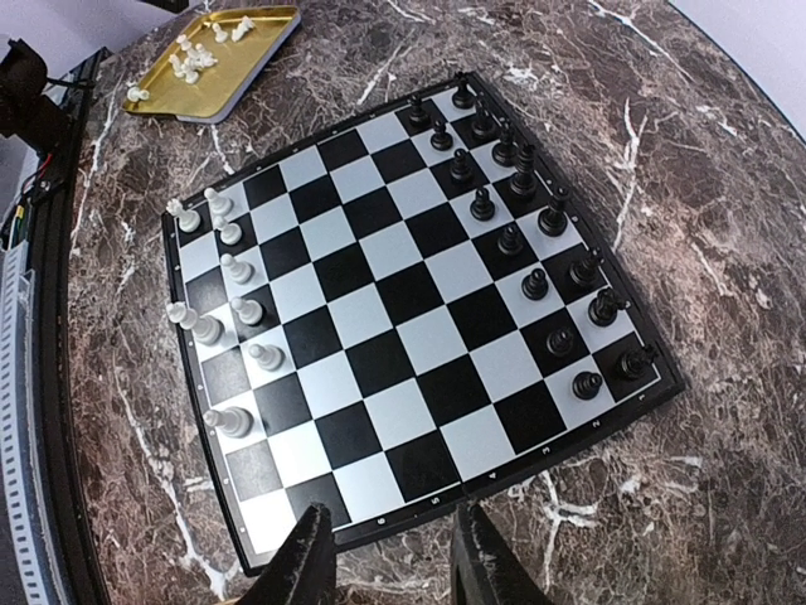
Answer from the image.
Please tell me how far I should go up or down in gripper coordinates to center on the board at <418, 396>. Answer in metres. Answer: down 0.060 m
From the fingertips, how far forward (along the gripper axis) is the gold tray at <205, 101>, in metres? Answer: 0.369 m
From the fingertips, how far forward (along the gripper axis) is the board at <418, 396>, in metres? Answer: 0.128 m
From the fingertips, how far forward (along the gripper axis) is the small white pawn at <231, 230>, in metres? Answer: 0.217 m
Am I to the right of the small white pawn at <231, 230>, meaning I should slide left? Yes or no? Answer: yes
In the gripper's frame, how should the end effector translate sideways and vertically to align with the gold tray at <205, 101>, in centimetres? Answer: left 19.1 cm and up 10.9 cm
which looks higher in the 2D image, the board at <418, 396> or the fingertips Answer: the board at <418, 396>
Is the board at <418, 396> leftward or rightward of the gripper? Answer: right
